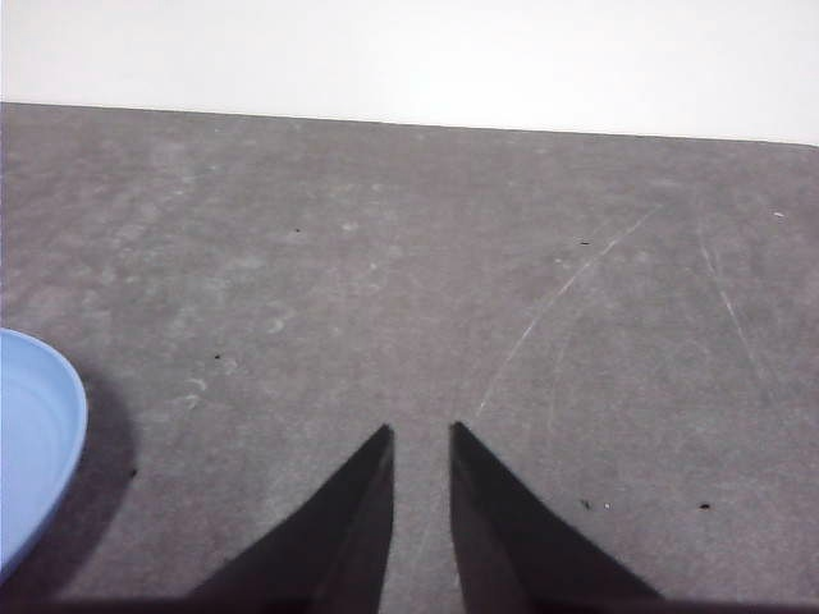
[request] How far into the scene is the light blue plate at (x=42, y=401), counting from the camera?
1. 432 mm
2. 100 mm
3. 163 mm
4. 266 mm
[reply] 4
